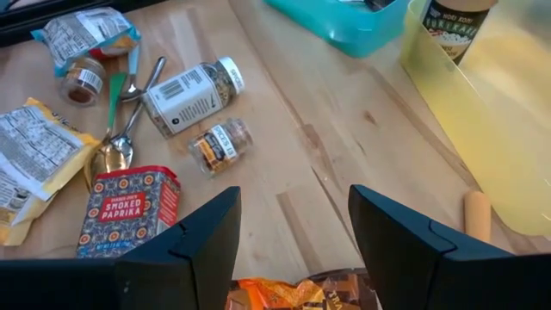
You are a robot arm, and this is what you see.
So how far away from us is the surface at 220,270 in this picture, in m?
That's 0.079 metres.
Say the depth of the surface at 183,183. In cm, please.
28.1 centimetres, roughly.
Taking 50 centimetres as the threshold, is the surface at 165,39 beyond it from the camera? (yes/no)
No
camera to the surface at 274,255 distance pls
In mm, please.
Approximately 237 millimetres.
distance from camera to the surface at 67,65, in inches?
Roughly 13.1 inches from the viewpoint.
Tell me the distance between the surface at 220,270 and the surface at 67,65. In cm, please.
roughly 37.1 centimetres
